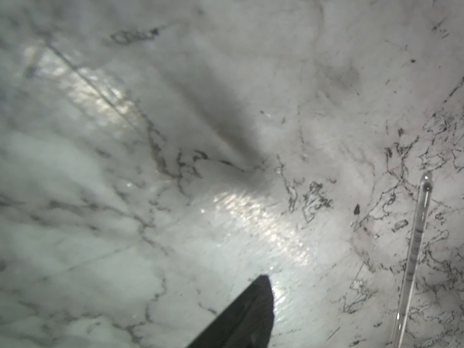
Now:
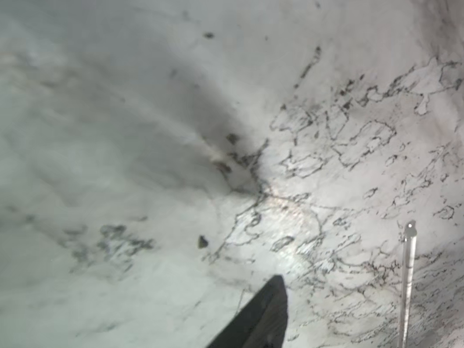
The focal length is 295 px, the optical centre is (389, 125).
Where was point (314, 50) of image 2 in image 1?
[461, 78]
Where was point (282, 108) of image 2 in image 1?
[433, 115]
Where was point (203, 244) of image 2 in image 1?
[357, 212]
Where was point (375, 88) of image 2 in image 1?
out of view
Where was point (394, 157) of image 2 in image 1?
out of view
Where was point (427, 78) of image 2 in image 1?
out of view
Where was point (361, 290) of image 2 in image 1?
[435, 289]
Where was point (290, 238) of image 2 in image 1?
[406, 222]
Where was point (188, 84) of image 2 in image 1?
[391, 89]
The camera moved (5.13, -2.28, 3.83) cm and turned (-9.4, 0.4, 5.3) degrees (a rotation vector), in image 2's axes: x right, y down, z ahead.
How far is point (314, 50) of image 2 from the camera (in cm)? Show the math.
In image 1: (461, 78)
Lens distortion: small, but non-square pixels can throw off triangulation
Estimated depth ~ 8.9 cm
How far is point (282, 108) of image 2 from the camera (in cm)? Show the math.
In image 1: (433, 115)
Lens distortion: small
Corrected for the turn = (433, 115) rotated by (9.4, -0.4, -5.3) degrees = (428, 62)
Parallax in x = 428 - 282 = 146 px
Pixels from centre = 428 - 389 = 39 px
Depth = (focal length * move right - pixels from centre * move ahead) / parallax = (295 * 5.13 - 39 * 3.83) / 146 = (1513.35 - 149.37) / 146 = 1363.98 / 146 = 9.3 cm
